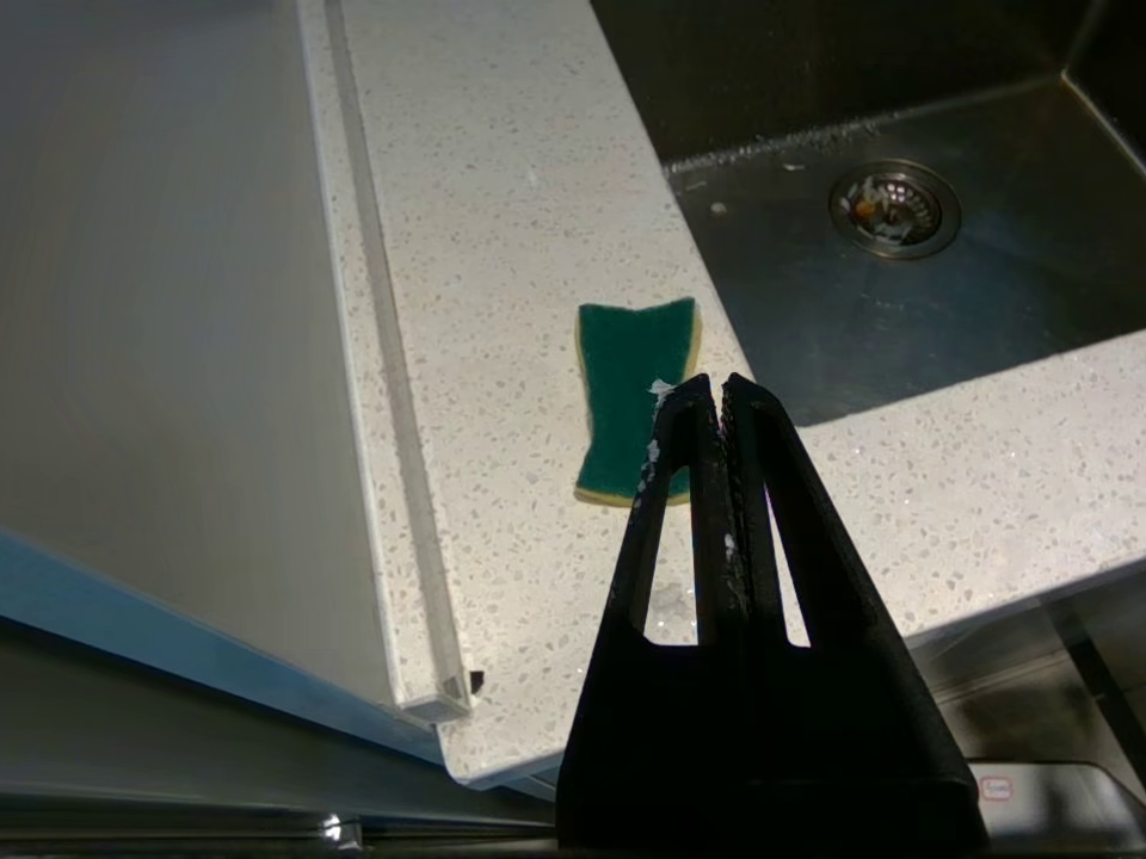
position of the sponge wrt camera, x right, y down, z forward, units inches?
(-0.3, -1.8, 14.3)
camera frame is x right, y down, z forward. where is the round drain strainer, in inches?
(8.5, -8.6, 27.2)
